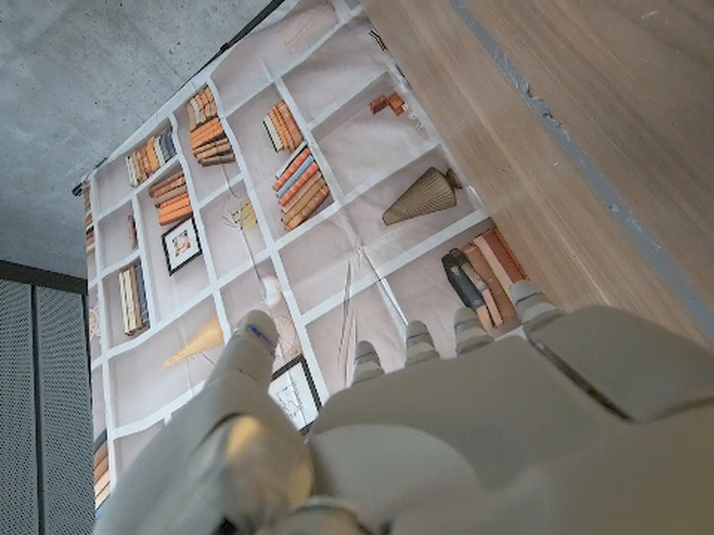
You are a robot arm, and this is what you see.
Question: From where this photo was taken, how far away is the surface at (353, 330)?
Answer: It's roughly 52.6 centimetres from the lens.

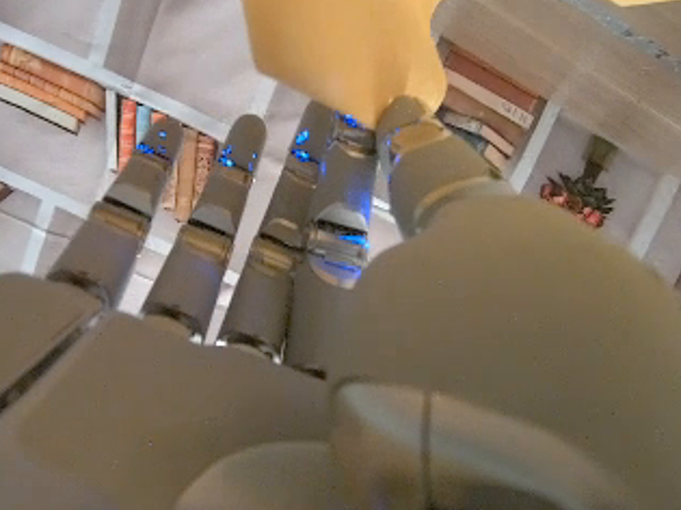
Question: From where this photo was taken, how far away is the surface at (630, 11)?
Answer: It's roughly 29.6 centimetres from the lens.

